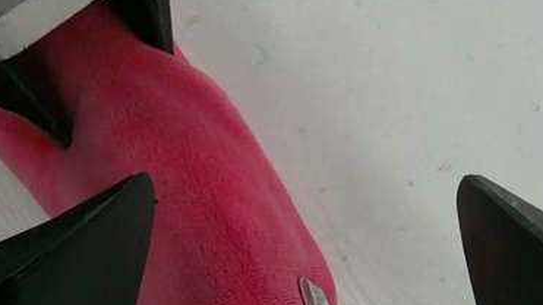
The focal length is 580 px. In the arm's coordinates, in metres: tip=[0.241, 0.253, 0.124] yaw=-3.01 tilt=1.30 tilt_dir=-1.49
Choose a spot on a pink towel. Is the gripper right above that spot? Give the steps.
Pink towel: pixel (237, 280)
Spot straight below the gripper: (282, 231)
Gap right in the picture ~ -0.015 m
Gap up in the picture ~ -0.018 m
Picture right, in the arm's axes = (cos(yaw), sin(yaw)) = (cos(-3.01), sin(-3.01)) = (-0.991, -0.131)
Picture up, in the arm's axes = (-sin(yaw), cos(yaw)) = (0.131, -0.991)
Move = gap right * picture right + gap up * picture up = -0.015 * (-0.991, -0.131) + (-0.018) * (0.131, -0.991) = (0.013, 0.020) m
Target = tip + move = (0.241, 0.253) + (0.013, 0.020) = (0.254, 0.273) m
Length of the move = sqrt(0.013**2 + 0.020**2) = 0.024 m
Lined up (within 0.02 m)? 0.024 >= 0.02, so no
